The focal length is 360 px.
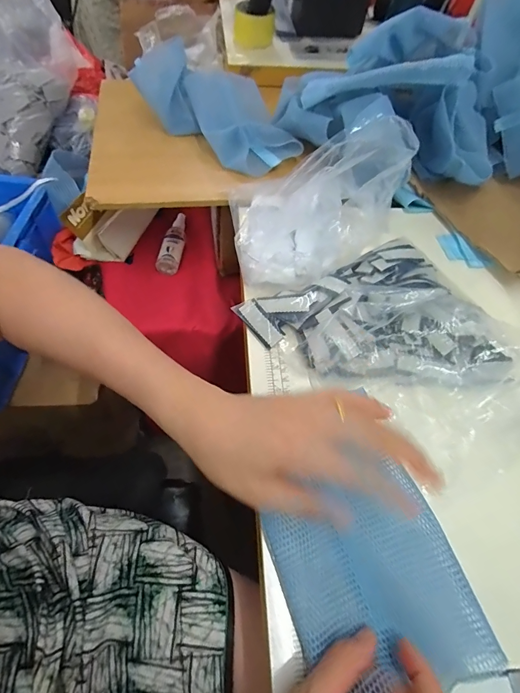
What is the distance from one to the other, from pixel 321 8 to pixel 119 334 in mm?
838

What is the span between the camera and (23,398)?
1.800ft

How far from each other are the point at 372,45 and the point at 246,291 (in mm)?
439

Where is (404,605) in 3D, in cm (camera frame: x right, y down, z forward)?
(10.6, 19.2, 29.5)

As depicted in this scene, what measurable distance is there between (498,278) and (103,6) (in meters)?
1.251

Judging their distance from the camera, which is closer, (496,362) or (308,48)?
(496,362)

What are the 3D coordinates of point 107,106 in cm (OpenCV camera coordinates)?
(-28.8, -45.2, 63.5)

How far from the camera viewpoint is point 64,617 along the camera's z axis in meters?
0.365

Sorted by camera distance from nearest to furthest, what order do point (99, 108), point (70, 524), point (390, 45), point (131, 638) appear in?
point (131, 638)
point (70, 524)
point (390, 45)
point (99, 108)

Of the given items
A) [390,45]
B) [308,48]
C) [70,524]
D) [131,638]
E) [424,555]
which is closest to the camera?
[424,555]

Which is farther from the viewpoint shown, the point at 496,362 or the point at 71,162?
the point at 71,162

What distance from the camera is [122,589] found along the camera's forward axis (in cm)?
39.7

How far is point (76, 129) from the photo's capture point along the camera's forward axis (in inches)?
25.27

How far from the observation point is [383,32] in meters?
0.508

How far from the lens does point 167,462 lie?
967mm

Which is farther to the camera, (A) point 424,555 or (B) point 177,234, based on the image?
(B) point 177,234

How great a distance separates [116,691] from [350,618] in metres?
0.264

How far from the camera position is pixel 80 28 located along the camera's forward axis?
3.224 ft

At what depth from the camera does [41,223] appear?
1.858ft

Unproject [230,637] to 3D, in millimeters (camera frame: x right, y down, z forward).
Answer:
(-31, 284, 379)

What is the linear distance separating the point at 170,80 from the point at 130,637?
73.2 cm

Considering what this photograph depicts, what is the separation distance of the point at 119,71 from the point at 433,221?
81.0 cm

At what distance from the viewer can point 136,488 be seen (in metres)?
0.604
